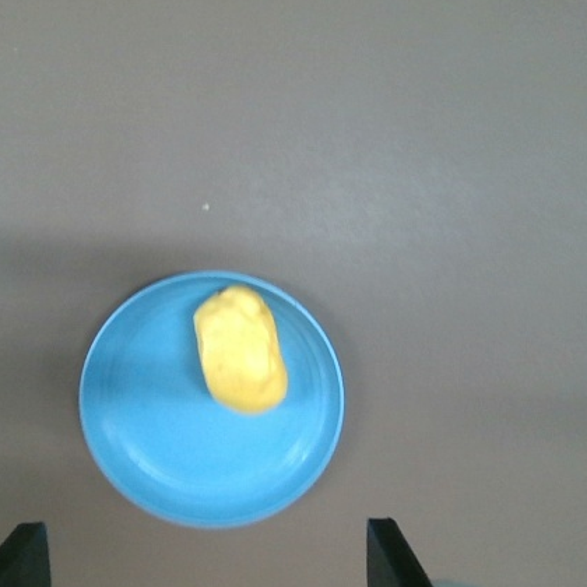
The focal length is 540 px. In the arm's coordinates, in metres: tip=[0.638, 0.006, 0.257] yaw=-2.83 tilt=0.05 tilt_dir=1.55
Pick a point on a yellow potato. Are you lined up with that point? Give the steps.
Yellow potato: at (245, 372)
Going straight down, the gripper lands at: (230, 371)
Error right in the picture: about 0.010 m
Error up in the picture: about -0.001 m
Picture right, in the arm's axes = (cos(yaw), sin(yaw)) = (cos(-2.83), sin(-2.83)) = (-0.952, -0.307)
Picture up, in the arm's axes = (-sin(yaw), cos(yaw)) = (0.307, -0.952)
Move = error right * picture right + error up * picture up = 0.010 * (-0.952, -0.307) + (-0.001) * (0.307, -0.952) = (-0.010, -0.002) m
Goal = tip + move = (0.638, 0.006) + (-0.010, -0.002) = (0.628, 0.004) m
Distance to move = sqrt((-0.010)^2 + (-0.002)^2) = 0.010 m
Lined up (within 0.02 m)? 0.010 < 0.02, so yes
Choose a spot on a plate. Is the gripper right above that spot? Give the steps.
Plate: at (199, 463)
Going straight down, the gripper lands at: (230, 371)
Error right in the picture: about -0.027 m
Error up in the picture: about -0.084 m
Picture right, in the arm's axes = (cos(yaw), sin(yaw)) = (cos(-2.83), sin(-2.83)) = (-0.952, -0.307)
Picture up, in the arm's axes = (-sin(yaw), cos(yaw)) = (0.307, -0.952)
Move = error right * picture right + error up * picture up = -0.027 * (-0.952, -0.307) + (-0.084) * (0.307, -0.952) = (0.000, 0.088) m
Goal = tip + move = (0.638, 0.006) + (0.000, 0.088) = (0.638, 0.094) m
Distance to move = sqrt(0.000^2 + 0.088^2) = 0.088 m
Lined up (within 0.02 m)? 0.088 >= 0.02, so no
